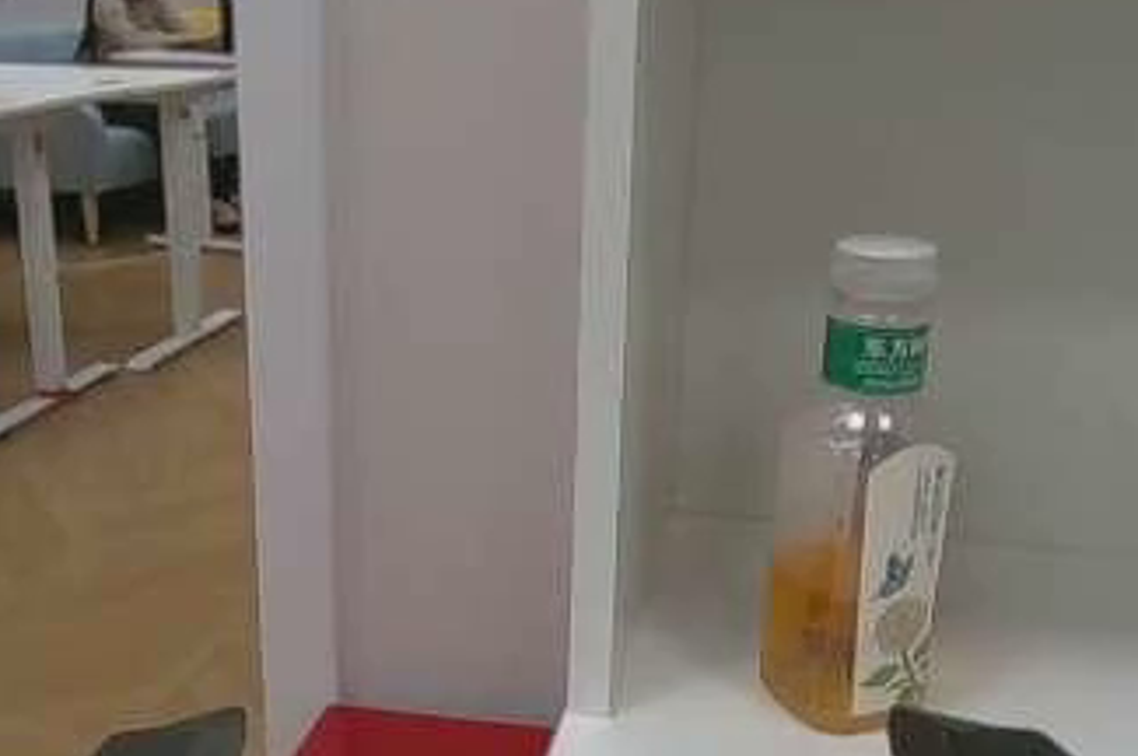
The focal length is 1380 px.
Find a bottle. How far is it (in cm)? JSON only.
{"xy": [863, 484], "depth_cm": 53.5}
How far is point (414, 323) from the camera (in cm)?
81.1
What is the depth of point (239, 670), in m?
2.106
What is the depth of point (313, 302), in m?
0.815
